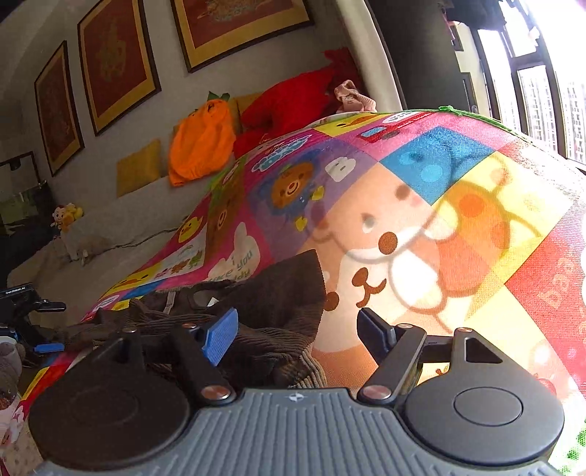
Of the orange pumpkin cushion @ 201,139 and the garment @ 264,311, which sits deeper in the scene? the orange pumpkin cushion
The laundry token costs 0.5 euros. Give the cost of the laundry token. 0.5 euros
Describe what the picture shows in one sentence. A gripper with dark fingers is near a dark garment on a surface covered with a colorful cartoon-patterned cover, with a sofa and framed panels on the wall behind.
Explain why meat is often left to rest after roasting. Resting lets the juices settle back through the meat so fewer run out when it is cut.
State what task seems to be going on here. Grippers seem to be handling a dark piece of clothing, perhaps to fold it.
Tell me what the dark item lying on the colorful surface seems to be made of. Knitted or woven fabric
